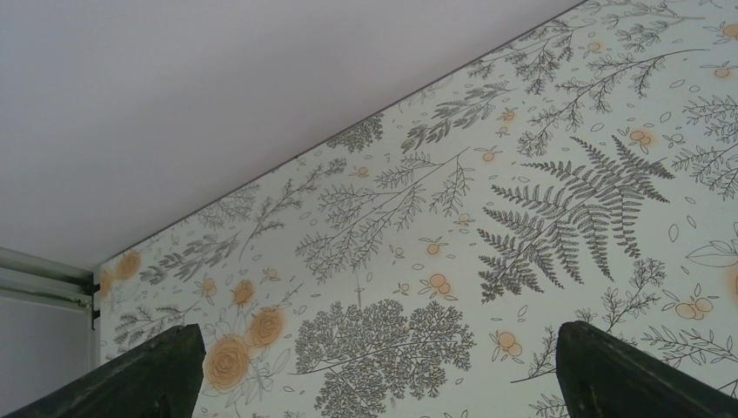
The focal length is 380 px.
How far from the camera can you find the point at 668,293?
0.750 feet

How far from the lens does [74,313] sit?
0.38 metres

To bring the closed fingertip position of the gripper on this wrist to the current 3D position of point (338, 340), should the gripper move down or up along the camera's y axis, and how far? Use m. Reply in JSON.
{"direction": "down", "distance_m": 0.064}

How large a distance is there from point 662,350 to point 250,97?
0.33 meters

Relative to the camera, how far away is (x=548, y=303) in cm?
24.6

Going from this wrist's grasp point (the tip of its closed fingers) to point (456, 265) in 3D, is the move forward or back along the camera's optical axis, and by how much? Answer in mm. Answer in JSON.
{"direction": "forward", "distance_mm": 180}

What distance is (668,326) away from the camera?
222 mm

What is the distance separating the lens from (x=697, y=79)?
0.914 ft

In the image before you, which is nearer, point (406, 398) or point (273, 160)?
point (406, 398)

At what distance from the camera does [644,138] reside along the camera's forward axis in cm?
27.2

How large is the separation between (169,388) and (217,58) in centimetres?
25.2

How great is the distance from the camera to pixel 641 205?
0.25 metres

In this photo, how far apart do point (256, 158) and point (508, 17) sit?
0.871ft

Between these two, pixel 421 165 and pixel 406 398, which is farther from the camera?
pixel 421 165

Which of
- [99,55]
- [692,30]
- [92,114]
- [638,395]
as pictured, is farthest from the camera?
[692,30]

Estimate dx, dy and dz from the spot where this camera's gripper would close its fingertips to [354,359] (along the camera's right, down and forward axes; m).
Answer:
(-0.013, 0.073, 0.173)

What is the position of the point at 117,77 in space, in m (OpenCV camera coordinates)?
(-0.174, -0.090, 0.257)

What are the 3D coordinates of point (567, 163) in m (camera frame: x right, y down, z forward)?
(0.148, -0.034, 0.281)

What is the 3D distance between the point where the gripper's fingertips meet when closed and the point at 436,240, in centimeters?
19.8

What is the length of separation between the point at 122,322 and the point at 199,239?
3.98 inches

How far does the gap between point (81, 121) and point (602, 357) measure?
338 millimetres

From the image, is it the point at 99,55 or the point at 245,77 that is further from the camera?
the point at 245,77

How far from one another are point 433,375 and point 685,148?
0.23 meters

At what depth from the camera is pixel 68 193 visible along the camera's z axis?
0.32 metres

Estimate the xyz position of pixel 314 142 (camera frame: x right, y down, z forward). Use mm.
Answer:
(-55, -64, 371)

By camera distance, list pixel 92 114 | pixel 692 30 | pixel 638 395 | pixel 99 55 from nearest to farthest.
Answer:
pixel 638 395, pixel 99 55, pixel 92 114, pixel 692 30

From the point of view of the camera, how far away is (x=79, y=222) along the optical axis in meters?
0.35
